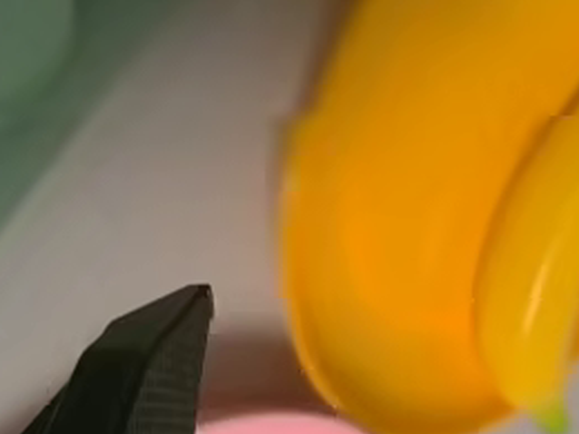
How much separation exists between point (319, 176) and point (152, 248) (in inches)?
1.79

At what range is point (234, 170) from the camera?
0.676ft

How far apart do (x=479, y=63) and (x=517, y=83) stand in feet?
0.054

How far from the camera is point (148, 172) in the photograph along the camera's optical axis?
0.637ft

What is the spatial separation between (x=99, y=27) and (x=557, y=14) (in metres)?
0.130

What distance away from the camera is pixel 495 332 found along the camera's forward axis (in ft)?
0.868

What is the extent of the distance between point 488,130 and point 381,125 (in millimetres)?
38

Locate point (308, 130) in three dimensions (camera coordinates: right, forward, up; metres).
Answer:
(0.005, 0.213, 0.021)

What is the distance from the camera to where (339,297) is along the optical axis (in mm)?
239

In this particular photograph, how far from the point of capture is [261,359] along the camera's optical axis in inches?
9.17

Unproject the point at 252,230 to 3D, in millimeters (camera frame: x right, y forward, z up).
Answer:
(-8, 215, -3)

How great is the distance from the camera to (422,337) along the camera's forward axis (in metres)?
0.263

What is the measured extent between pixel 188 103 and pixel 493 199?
0.105 metres

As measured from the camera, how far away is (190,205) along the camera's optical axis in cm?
20.3

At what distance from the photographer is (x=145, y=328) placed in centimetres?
11.5

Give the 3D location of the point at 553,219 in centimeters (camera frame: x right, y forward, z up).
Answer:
(7.7, 25.1, -0.1)

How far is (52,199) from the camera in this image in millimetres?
184

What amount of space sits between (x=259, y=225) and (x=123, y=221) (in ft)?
0.116
